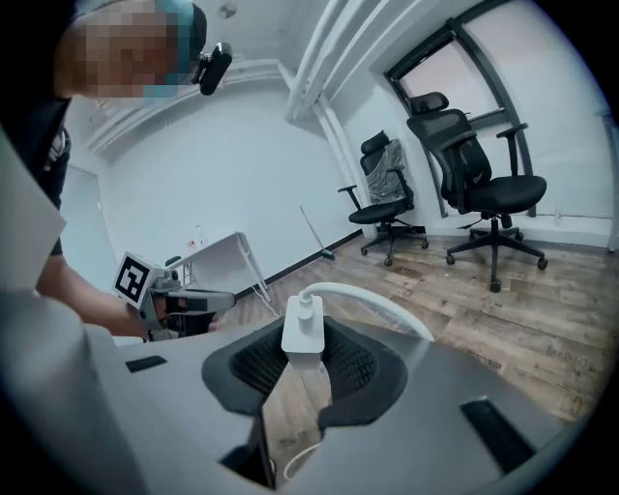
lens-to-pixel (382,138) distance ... 1.2 m
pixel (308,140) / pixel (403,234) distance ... 1.8 m
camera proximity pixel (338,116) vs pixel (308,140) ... Pixel (338,116)
